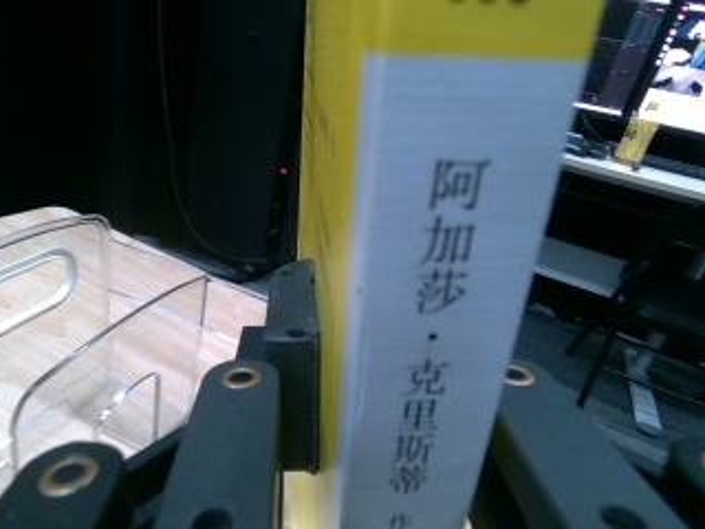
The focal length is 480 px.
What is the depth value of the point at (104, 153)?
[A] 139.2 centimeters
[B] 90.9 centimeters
A
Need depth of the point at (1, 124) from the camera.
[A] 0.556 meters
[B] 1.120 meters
B
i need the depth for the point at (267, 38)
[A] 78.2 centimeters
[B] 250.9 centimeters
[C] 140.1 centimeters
C
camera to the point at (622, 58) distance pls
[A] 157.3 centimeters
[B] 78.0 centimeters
A
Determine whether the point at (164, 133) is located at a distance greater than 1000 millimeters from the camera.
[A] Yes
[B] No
A
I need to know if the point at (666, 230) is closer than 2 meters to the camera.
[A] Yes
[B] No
A
